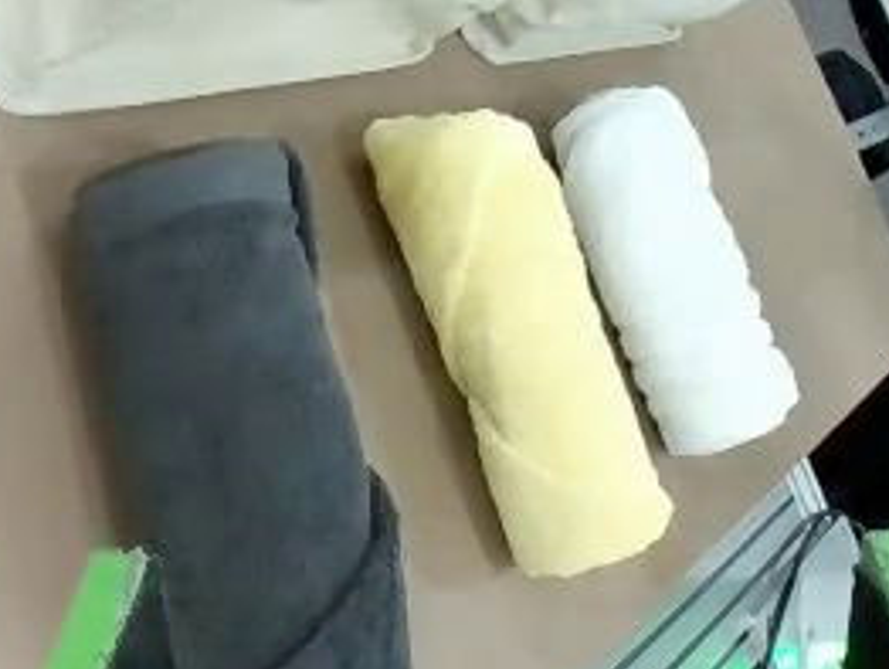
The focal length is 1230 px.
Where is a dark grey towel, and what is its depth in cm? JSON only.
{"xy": [259, 500], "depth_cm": 38.4}
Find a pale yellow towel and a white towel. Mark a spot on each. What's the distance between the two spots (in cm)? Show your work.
Pale yellow towel: at (469, 188), depth ≈ 54.7 cm
White towel: at (673, 280), depth ≈ 66.1 cm
Difference across the image ≈ 11.7 cm
Depth difference = 66.1 - 54.7 = 11.4 cm
Total distance = √(difference across the image² + depth difference²) = √(11.7² + 11.4²) = 16.3 cm
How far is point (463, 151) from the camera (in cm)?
55.1
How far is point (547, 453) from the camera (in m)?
0.530
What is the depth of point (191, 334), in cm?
39.3
